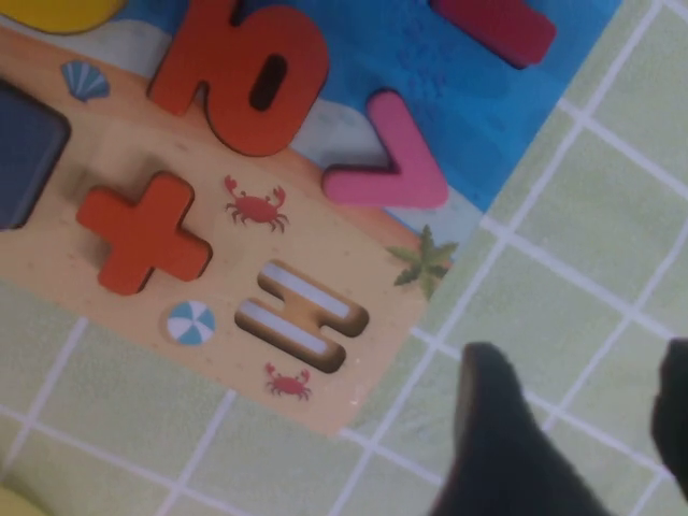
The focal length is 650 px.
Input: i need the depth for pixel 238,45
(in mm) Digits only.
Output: 161
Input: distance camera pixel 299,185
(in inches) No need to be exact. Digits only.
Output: 7
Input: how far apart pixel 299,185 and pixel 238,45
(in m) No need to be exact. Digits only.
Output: 0.04
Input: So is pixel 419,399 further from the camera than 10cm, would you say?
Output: yes
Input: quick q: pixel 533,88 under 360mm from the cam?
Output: yes
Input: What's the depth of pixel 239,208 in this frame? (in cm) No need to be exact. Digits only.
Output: 18
